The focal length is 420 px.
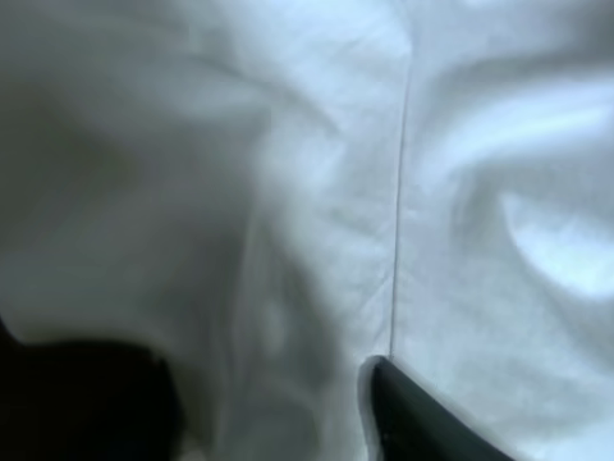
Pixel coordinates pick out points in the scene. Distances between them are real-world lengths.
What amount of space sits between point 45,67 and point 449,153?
0.13 m

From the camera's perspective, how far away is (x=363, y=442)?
0.13 meters

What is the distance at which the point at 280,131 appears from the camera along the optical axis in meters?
0.12

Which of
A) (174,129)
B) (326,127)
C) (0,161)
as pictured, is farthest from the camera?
(326,127)

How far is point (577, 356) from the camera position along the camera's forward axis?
172mm

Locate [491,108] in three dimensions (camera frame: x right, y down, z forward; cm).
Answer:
(6.9, -4.6, 16.2)

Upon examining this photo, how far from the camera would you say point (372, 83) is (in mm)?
138

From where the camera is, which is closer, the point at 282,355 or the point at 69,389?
the point at 69,389

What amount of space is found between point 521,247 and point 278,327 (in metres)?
0.10

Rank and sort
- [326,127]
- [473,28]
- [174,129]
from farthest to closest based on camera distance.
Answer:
1. [473,28]
2. [326,127]
3. [174,129]

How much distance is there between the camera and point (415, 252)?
5.45 inches

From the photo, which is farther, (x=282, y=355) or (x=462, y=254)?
(x=462, y=254)

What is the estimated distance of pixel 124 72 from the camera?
105mm

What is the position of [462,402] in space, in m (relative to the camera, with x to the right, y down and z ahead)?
(0.052, 0.058, 0.145)

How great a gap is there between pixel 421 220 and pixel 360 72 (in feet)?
0.17

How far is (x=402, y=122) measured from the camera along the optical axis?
0.14 meters

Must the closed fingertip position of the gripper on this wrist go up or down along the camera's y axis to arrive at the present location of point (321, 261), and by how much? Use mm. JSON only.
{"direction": "up", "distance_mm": 25}

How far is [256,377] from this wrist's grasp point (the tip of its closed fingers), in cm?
1.6

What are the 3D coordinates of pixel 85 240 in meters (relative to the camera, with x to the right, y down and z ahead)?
(-0.052, 0.002, 0.092)

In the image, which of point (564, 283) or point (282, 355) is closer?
point (282, 355)

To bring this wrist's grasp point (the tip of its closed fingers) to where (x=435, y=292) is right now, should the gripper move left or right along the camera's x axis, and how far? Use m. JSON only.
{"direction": "right", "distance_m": 0.051}

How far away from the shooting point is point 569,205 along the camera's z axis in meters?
0.17

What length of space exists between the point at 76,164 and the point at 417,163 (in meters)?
0.10

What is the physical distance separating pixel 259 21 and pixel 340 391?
0.11m

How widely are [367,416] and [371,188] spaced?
7.0 centimetres

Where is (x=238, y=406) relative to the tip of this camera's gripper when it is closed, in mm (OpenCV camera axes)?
(-9, 11, 11)

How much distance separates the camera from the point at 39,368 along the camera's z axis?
8.5cm
